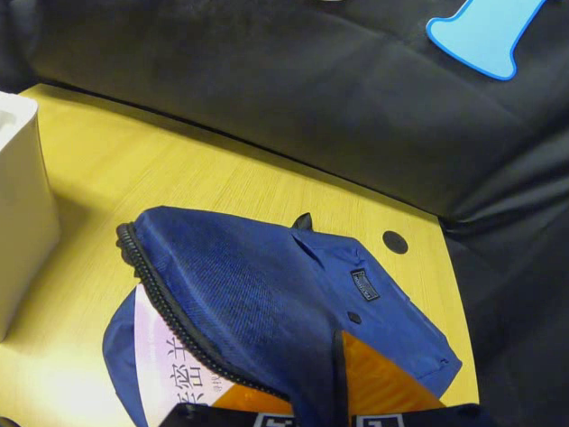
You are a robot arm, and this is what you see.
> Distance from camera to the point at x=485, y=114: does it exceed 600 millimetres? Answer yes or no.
No
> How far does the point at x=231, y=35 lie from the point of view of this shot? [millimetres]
343 millimetres
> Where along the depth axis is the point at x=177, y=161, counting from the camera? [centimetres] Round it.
46 centimetres
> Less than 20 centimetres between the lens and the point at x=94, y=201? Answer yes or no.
No
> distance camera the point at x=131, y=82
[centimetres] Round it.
44 centimetres
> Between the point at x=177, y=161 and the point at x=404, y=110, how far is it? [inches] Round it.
15 inches
